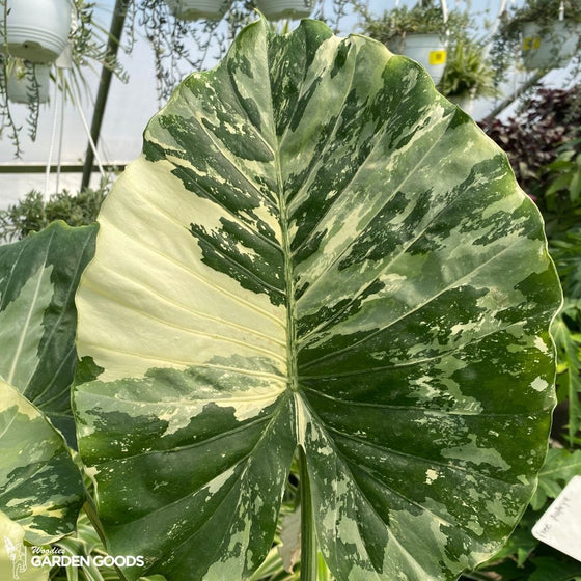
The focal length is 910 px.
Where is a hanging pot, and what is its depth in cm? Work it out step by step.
Position in the image: (422, 52)
Endpoints: (397, 37), (445, 64)
Apparent size = sqrt((445 - 397)^2 + (64 - 37)^2) = 55 px
True size: about 22.1 cm
Distance from the camera = focal length * true size / apparent size = 910 * 22.1 / 55 = 365.7 cm
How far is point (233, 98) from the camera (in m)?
1.768
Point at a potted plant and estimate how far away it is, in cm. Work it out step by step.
Position in the image: (467, 74)
Endpoints: (466, 36), (468, 111)
Apparent size = sqrt((468 - 466)^2 + (111 - 36)^2) = 75 px
True size: about 37.8 cm
Distance from the camera = focal length * true size / apparent size = 910 * 37.8 / 75 = 458.6 cm
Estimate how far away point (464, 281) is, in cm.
176.3
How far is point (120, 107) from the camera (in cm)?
504.6
